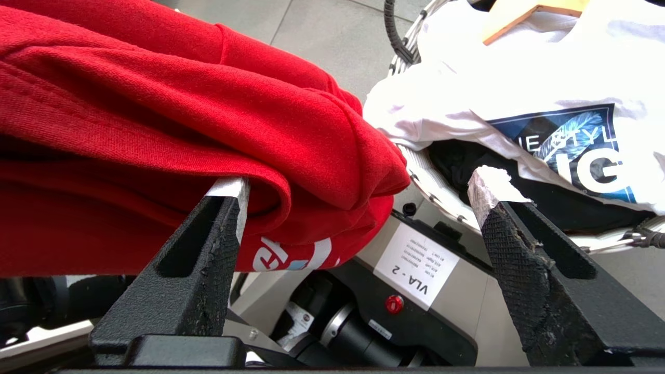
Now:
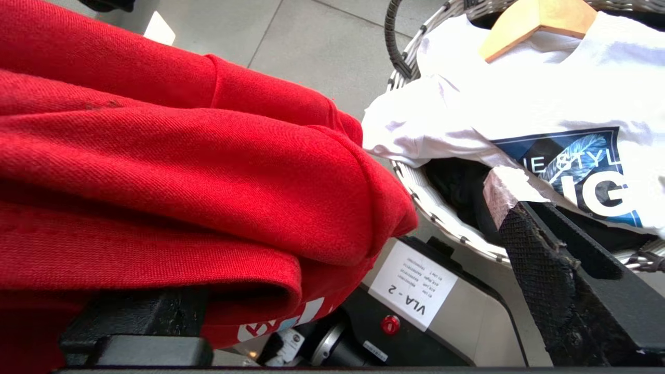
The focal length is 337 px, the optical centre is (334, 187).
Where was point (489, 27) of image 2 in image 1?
[488, 9]
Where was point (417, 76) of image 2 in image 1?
[419, 60]
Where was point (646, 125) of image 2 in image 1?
[642, 102]
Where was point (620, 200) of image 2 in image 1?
[615, 177]
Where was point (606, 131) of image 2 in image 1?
[601, 108]
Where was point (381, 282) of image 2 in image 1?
[385, 263]
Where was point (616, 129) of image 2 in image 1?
[611, 106]
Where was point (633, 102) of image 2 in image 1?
[629, 79]
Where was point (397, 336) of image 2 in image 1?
[401, 315]
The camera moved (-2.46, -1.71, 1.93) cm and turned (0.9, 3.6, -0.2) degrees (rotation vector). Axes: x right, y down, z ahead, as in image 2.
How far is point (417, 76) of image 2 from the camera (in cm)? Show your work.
Match in image 1: (419, 60)
Lens distortion: small
With the camera's turn undone = (419, 60) rotated by (-0.9, -3.6, 0.2) degrees = (397, 68)
Disparity in x = 397 − 417 = -20 px
Pixels from centre = 397 − 334 = 63 px
Depth = (focal length × move right − pixels from centre × move ahead) / disparity = (337 × (-2.46) − 63 × 1.93) / (-20) = (-829.02 − 121.59) / (-20) = -950.61 / (-20) = 47.5 cm
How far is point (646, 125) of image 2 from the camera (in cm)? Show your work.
Match in image 1: (642, 102)
Lens distortion: small
With the camera's turn undone = (642, 102) rotated by (-0.9, -3.6, 0.2) degrees = (604, 113)
Disparity in x = 604 − 646 = -42 px
Pixels from centre = 604 − 334 = 270 px
Depth = (focal length × move right − pixels from centre × move ahead) / disparity = (337 × (-2.46) − 270 × 1.93) / (-42) = (-829.02 − 521.1) / (-42) = -1350.12 / (-42) = 32.1 cm
